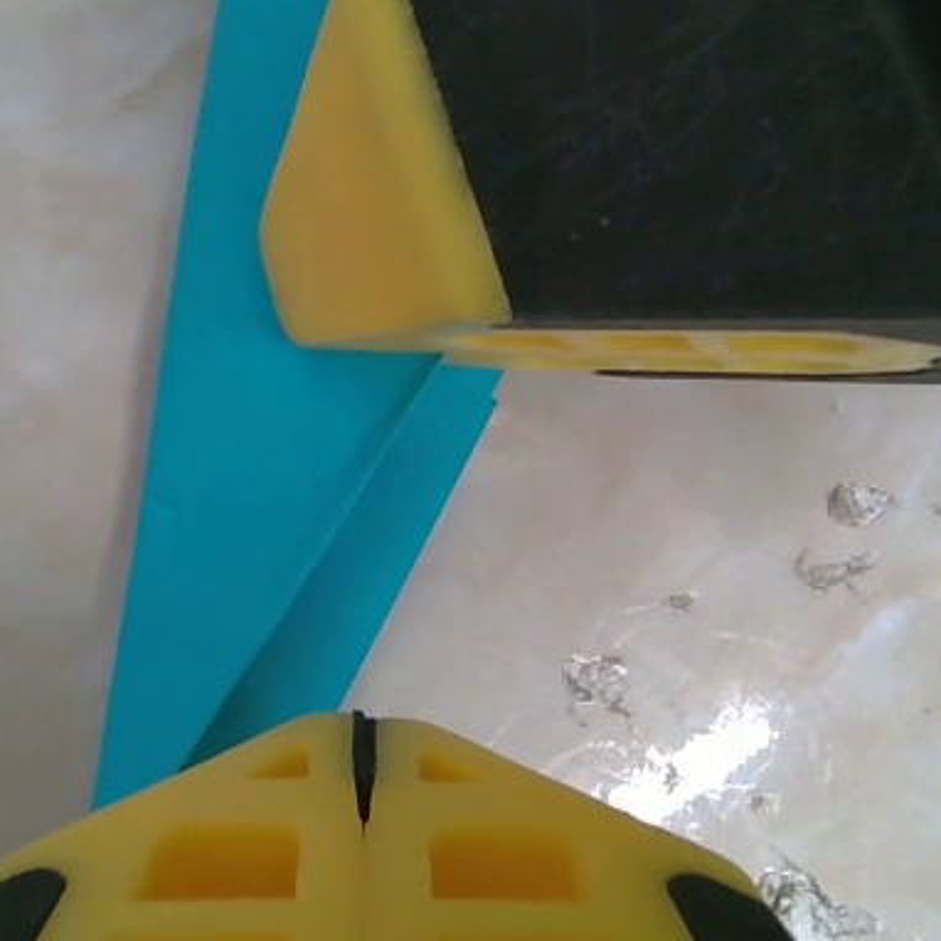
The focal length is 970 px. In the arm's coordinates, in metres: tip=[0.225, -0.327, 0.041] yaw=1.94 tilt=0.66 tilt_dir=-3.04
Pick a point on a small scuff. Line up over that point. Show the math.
Small scuff: pixel (821, 924)
Going straight down, the gripper lands at: (321, 732)
Gap right in the picture ~ 0.068 m
Gap up in the picture ~ -0.025 m
Picture right, in the arm's axes = (cos(yaw), sin(yaw)) = (cos(1.94), sin(1.94)) = (-0.361, 0.933)
Picture up, in the arm's axes = (-sin(yaw), cos(yaw)) = (-0.933, -0.361)
Move = gap right * picture right + gap up * picture up = 0.068 * (-0.361, 0.933) + (-0.025) * (-0.933, -0.361) = (-0.001, 0.072) m
New position = tip + move = (0.225, -0.327) + (-0.001, 0.072) = (0.224, -0.255) m
Length of the move = sqrt((-0.001)**2 + 0.072**2) = 0.072 m
Lined up before moving (within 0.02 m)? 0.072 >= 0.02, so no
